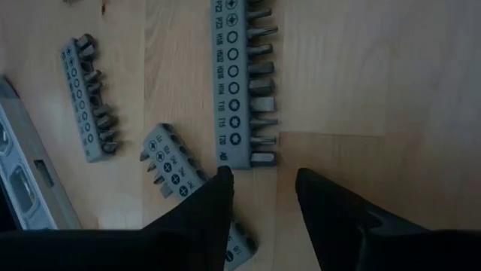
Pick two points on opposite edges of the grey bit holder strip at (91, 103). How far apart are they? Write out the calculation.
Actual span ≈ 8.4 cm
Edges: (74, 38), (106, 157)
Apparent span = √((106 - 74)² + (157 - 38)²) = 123 px
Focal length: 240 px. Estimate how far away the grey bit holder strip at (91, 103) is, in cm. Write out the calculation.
Depth = focal length · actual span / apparent span = 240 · 8.4 / 123 = 16.4 cm
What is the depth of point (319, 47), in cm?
10.7
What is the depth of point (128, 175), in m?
0.159
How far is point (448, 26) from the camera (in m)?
0.088
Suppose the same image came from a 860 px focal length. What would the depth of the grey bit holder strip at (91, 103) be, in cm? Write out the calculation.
Depth = focal length · actual span / apparent span = 860 · 8.4 / 123 = 58.7 cm
